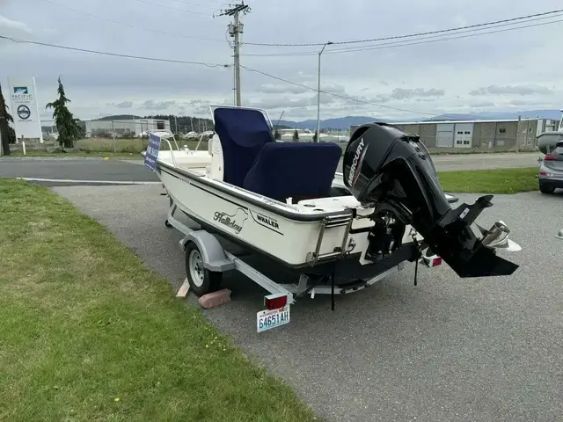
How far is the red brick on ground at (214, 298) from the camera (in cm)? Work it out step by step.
Edge pixels: (198, 303), (231, 293)
Real span ≈ 33.8 cm
Apparent span = √((231 − 198)² + (303 − 293)²) = 34 px
Focal length ≈ 430 px
Distance from the camera = focal length × real span ÷ apparent span = 430 × 33.8 ÷ 34 = 427.5 cm
